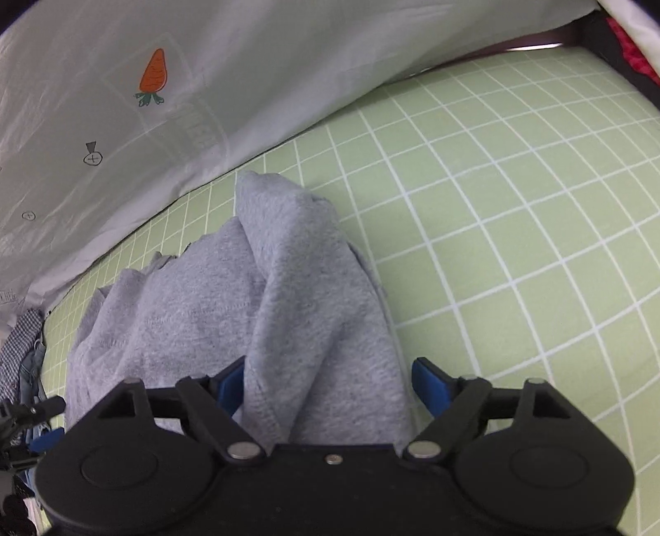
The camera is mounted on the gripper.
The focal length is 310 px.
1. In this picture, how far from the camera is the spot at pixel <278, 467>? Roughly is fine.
0.05 m
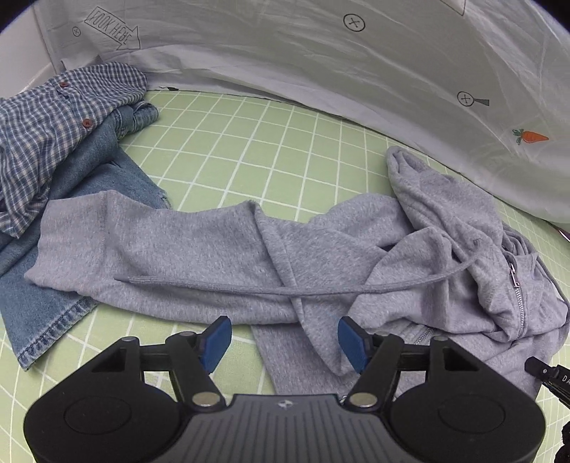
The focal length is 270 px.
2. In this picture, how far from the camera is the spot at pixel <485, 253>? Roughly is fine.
0.20 m
